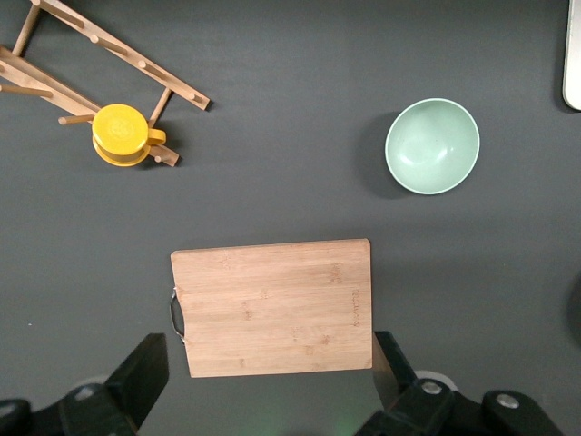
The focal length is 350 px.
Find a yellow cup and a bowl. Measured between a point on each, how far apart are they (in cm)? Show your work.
Yellow cup: at (123, 138), depth ≈ 45.3 cm
Bowl: at (432, 143), depth ≈ 54.1 cm
Offset in the image plane ≈ 43.4 cm
Depth offset = 54.1 - 45.3 = 8.8 cm
Straight-line distance = √(offset in the image plane² + depth offset²) = √(43.4² + 8.8²) = 44.3 cm
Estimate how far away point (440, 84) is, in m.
0.53
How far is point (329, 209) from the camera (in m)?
0.58
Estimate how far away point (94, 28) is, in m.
0.47
